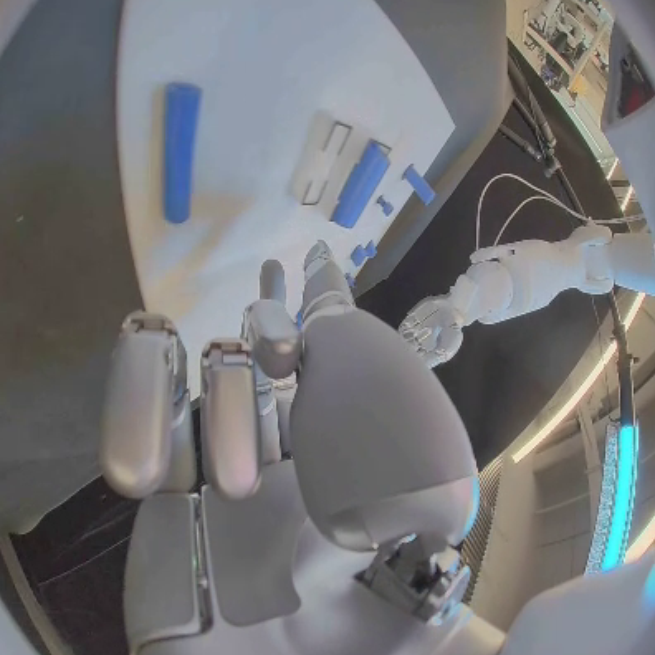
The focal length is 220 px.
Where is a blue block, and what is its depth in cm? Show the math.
Position in the image: (372, 167)
Endpoints: (339, 224), (382, 147)
Apparent size = √((382 - 339)² + (224 - 147)²) = 88 px
Real size ≈ 6.2 cm
Depth = focal length · real size / apparent size = 220 · 6.2 / 88 = 15.5 cm
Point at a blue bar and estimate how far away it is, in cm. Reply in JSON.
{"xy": [424, 192], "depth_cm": 23.1}
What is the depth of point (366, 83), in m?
0.116
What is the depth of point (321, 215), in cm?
20.9
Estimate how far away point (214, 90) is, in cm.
7.0
